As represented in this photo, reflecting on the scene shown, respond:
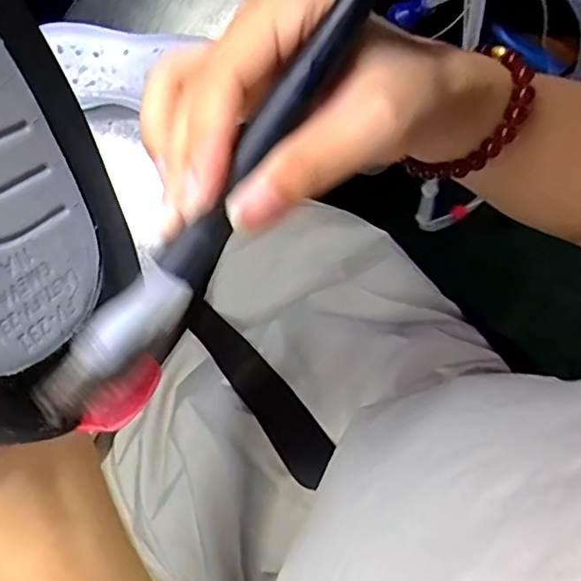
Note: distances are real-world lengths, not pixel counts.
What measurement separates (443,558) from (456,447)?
0.184 ft

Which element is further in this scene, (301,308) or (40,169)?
(301,308)

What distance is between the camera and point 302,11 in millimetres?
163

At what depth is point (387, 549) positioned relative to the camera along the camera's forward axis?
24.1 cm

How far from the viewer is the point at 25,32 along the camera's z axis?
169 millimetres

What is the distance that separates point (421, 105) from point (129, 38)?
0.40m

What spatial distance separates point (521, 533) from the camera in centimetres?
19.6

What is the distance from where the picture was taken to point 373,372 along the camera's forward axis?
40.0 cm

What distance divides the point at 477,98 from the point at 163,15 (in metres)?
0.41

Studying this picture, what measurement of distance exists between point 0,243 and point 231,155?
80 millimetres

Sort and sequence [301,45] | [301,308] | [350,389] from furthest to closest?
[301,308]
[350,389]
[301,45]

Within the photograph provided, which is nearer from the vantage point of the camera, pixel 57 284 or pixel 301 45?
pixel 301 45

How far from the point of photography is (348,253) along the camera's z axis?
0.54 meters

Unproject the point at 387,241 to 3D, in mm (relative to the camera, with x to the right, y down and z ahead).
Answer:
(85, -48, 553)

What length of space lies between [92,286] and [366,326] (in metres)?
0.26

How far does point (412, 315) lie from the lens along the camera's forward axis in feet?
1.50

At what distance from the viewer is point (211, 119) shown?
160mm

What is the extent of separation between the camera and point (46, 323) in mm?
188

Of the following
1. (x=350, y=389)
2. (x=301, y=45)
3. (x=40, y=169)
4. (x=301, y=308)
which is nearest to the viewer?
(x=301, y=45)

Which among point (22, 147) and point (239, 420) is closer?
point (22, 147)

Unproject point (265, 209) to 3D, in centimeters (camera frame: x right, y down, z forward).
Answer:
(-0.8, -2.4, 16.8)

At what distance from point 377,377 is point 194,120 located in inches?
10.56

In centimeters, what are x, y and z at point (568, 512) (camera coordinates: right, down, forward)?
(7.8, 6.2, 19.1)
